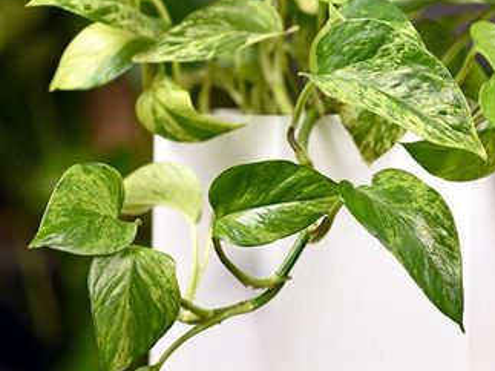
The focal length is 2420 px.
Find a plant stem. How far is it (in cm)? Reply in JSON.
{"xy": [241, 305], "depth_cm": 116.8}
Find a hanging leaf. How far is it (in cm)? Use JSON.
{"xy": [393, 80], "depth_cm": 111.5}
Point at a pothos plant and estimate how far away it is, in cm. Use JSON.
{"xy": [353, 60], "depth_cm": 112.5}
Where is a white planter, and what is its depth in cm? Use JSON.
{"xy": [344, 301], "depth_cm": 121.4}
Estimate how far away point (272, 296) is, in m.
1.174
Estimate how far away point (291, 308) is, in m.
1.211
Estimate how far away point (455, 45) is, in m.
1.268
